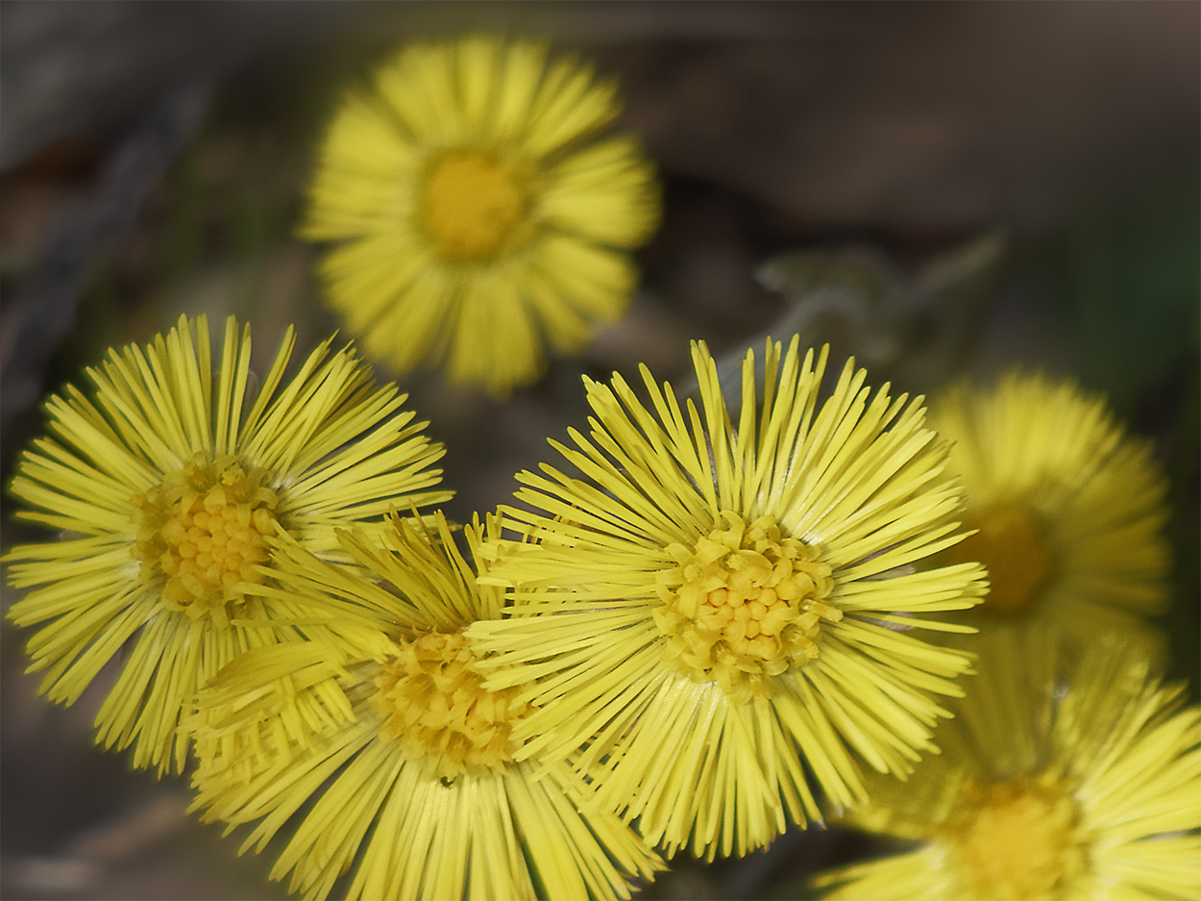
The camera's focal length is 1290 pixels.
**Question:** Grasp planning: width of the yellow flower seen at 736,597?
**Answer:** 0.9 inches

